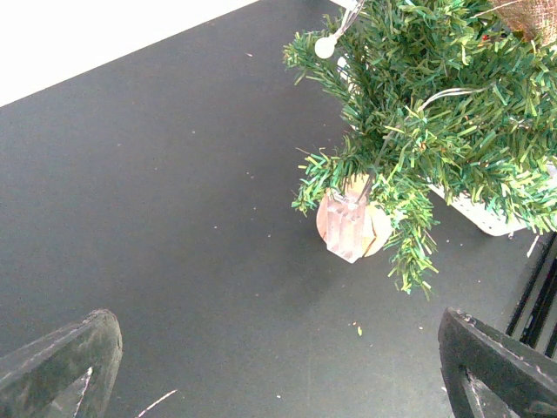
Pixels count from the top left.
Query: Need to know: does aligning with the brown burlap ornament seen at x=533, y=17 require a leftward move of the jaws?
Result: No.
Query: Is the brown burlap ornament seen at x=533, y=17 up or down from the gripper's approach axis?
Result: up
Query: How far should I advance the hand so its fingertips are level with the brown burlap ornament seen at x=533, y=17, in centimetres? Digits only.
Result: 12.0
